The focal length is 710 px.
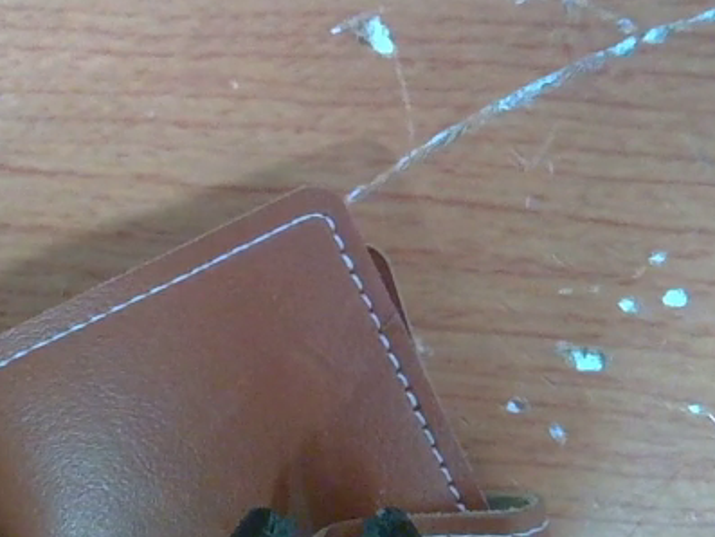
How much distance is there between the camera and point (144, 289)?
0.317 ft

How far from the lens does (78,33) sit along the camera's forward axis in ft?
0.359

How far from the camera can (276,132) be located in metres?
0.108

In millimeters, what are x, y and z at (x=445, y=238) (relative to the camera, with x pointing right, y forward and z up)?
(13, 107, 4)

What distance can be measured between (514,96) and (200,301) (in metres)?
0.054

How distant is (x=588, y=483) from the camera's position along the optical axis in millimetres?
109

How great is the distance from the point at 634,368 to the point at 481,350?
0.074 feet

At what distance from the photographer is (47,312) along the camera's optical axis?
0.098m

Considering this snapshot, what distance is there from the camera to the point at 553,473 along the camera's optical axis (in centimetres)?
10.9

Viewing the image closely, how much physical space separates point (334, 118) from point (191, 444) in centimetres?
5.2

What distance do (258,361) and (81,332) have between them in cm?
2.5

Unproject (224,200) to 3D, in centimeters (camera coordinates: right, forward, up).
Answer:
(-2.1, 11.0, 1.0)

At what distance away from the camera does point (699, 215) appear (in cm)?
10.4

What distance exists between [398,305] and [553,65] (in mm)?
41

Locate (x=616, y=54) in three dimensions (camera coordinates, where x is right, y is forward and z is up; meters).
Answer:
(0.037, 0.103, 0.030)

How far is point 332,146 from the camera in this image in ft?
0.353

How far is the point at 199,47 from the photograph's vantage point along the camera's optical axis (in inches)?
4.25
